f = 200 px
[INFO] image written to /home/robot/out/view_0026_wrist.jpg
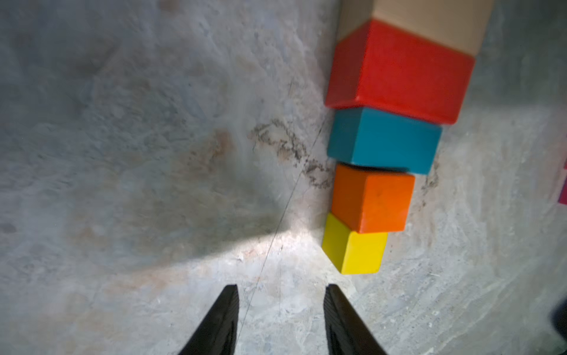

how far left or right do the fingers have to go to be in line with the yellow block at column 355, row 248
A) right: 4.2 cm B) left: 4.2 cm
A) right: 4.2 cm
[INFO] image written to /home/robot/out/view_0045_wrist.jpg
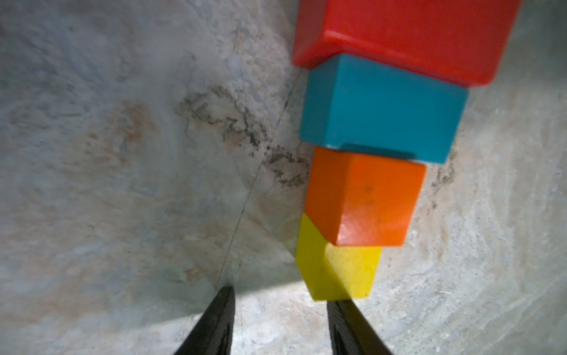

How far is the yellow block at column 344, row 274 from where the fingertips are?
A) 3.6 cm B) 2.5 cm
A) 3.6 cm
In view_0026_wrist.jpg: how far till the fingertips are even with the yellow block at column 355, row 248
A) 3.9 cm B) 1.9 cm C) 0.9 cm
B) 1.9 cm
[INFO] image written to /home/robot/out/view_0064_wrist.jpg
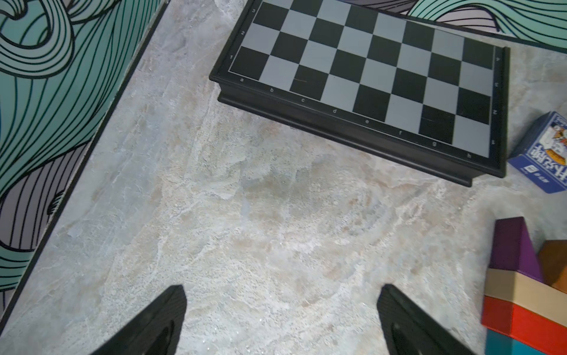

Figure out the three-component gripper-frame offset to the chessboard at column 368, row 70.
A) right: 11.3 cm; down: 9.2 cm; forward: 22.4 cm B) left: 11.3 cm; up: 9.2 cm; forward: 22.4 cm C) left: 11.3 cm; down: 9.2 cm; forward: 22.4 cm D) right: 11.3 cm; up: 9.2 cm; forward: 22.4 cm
D) right: 11.3 cm; up: 9.2 cm; forward: 22.4 cm
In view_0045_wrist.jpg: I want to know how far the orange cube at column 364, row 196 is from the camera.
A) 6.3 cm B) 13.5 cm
A) 6.3 cm
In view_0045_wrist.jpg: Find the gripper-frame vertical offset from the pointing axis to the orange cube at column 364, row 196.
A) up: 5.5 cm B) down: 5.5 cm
A) up: 5.5 cm
